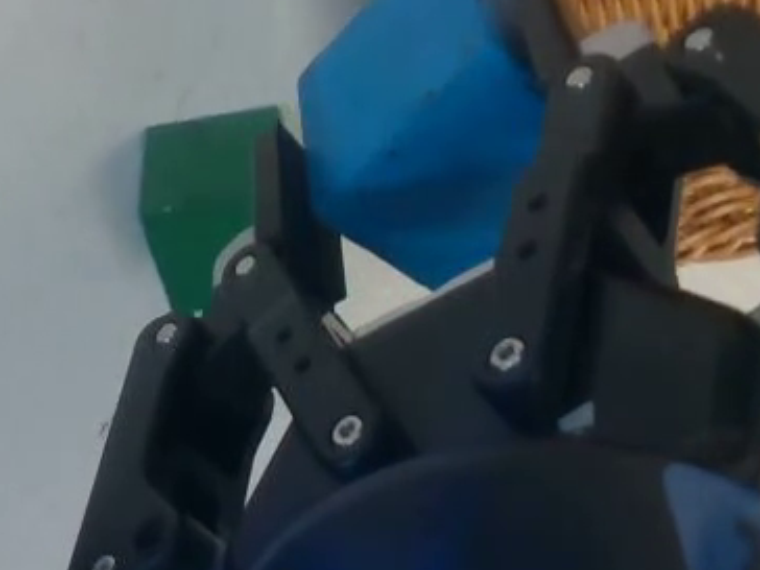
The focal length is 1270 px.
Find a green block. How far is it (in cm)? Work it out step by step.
Position in the image: (195, 207)
Edge pixels: (167, 294), (217, 115)
Size in pixels = √((217 - 167)² + (294 - 115)²) = 186 px
Physical size ≈ 6.7 cm
Distance from the camera = focal length × physical size / size in pixels = 1270 × 6.7 / 186 = 45.7 cm
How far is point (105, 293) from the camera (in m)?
0.518
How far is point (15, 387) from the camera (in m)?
0.555
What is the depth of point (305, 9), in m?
0.433
